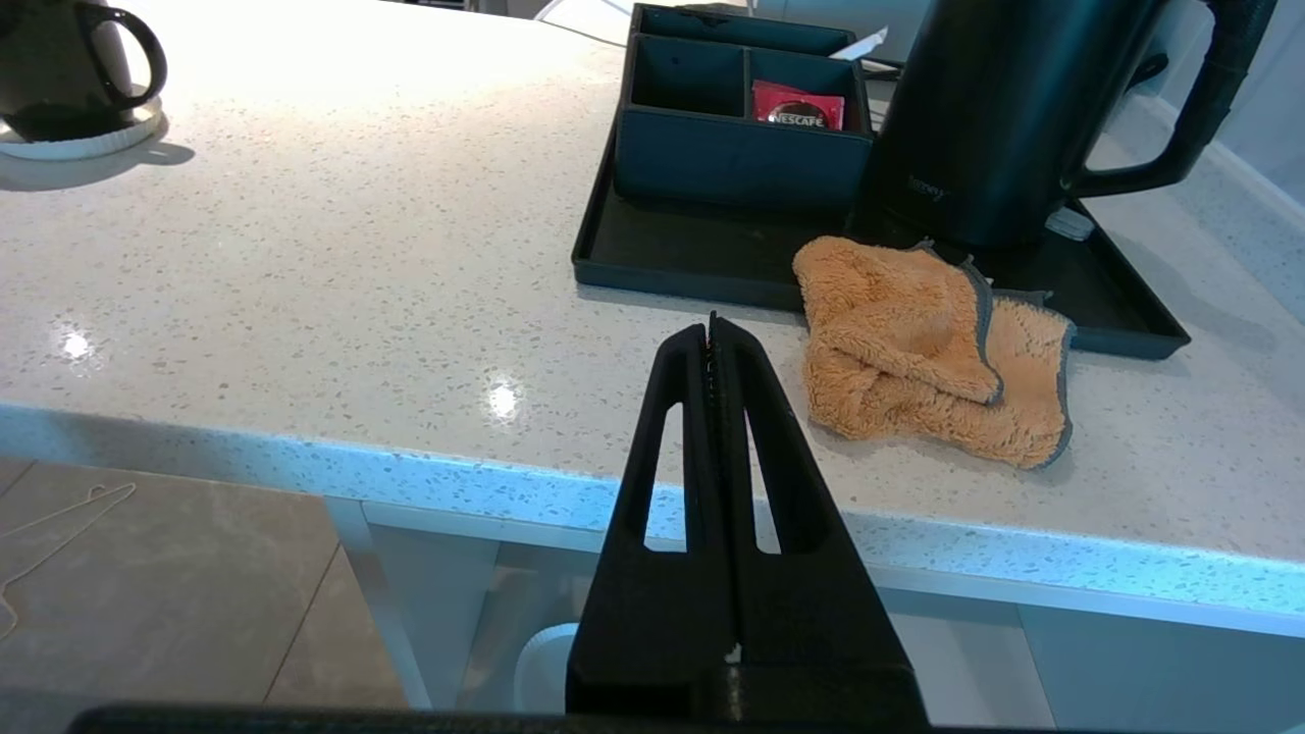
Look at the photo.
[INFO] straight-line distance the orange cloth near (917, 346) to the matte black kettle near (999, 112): 18.7 centimetres
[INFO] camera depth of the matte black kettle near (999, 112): 37.2 centimetres
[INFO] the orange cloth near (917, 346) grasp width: 11.6 centimetres
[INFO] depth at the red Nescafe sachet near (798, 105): 44.0 centimetres
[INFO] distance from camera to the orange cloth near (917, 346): 28.5 centimetres
